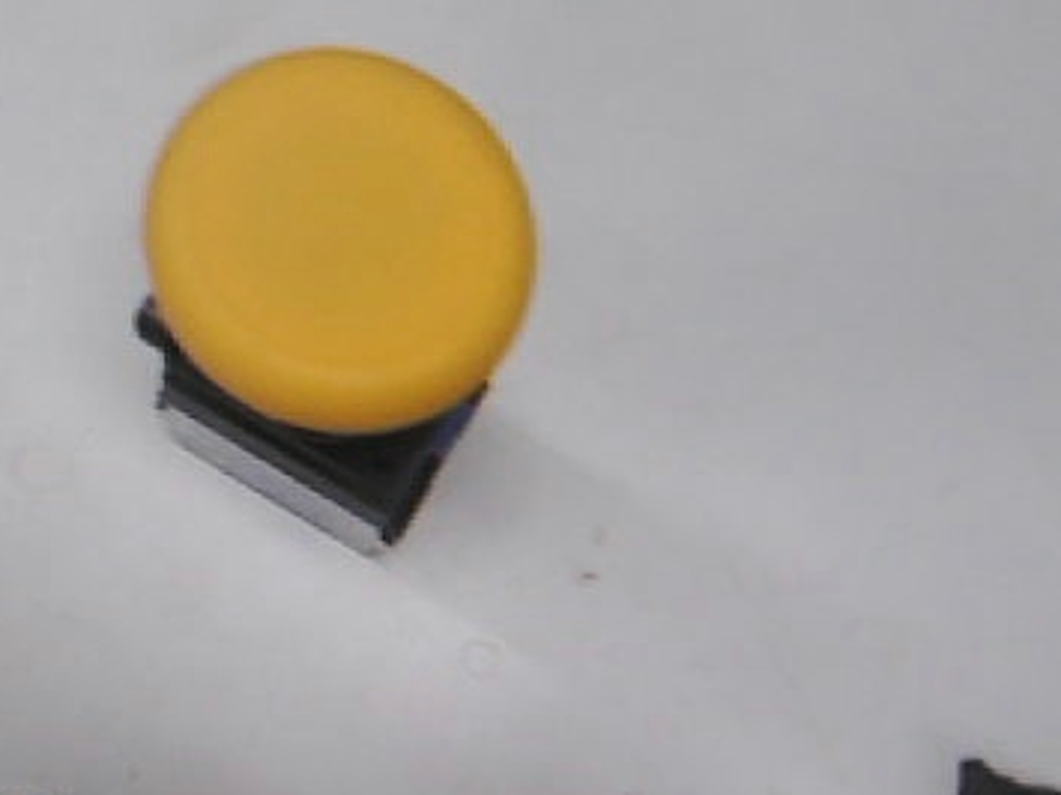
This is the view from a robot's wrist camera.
how wide the yellow button is? Answer: approx. 4 centimetres
